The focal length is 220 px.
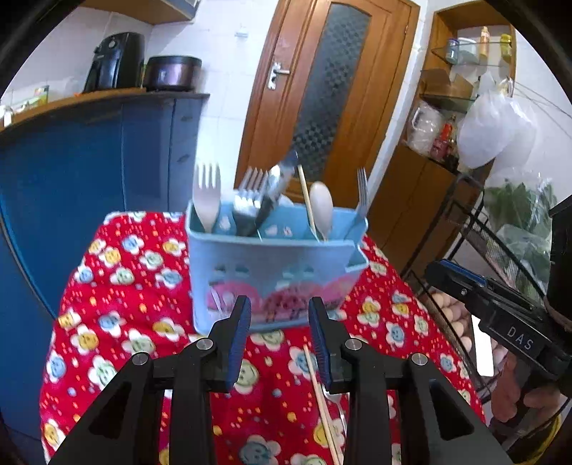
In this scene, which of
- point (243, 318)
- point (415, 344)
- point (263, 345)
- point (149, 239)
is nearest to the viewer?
point (243, 318)

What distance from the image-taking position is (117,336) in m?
0.18

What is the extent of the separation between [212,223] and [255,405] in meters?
0.18

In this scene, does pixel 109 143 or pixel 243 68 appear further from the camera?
pixel 243 68

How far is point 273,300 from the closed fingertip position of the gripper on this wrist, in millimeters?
79

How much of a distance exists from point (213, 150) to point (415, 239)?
126.3cm

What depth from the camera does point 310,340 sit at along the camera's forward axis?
0.800 ft

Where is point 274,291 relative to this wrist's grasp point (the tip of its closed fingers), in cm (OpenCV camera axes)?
(-0.7, 0.7, 6.8)

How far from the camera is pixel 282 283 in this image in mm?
196

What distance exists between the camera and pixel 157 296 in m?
0.24

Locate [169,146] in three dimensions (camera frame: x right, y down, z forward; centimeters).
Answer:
(-52.9, -46.6, 87.9)

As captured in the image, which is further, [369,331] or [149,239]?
[149,239]

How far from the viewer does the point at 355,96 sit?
1.06m

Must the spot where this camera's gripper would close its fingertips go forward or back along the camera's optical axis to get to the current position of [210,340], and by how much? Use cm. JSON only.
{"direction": "back", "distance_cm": 5.3}

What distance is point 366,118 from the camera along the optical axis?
1.14 m

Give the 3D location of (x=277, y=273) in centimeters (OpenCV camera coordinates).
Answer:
(-0.3, 2.4, 18.7)

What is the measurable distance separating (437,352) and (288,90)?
4.428ft

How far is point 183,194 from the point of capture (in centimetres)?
126.2

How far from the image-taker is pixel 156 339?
20.0cm

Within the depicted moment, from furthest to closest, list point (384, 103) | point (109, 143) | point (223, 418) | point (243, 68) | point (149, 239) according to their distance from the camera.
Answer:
point (384, 103) → point (243, 68) → point (109, 143) → point (149, 239) → point (223, 418)

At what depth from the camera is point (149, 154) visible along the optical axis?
0.71 meters

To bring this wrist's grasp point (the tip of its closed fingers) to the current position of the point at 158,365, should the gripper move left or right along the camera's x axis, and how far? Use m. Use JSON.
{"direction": "left", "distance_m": 0.047}

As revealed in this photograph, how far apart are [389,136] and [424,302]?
3.870ft

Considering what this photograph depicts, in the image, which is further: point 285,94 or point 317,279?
point 285,94

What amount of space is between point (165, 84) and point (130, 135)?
0.47 metres

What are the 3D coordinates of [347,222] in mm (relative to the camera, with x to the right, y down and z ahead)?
(79, -27, 256)

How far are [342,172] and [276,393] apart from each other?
1.39 meters
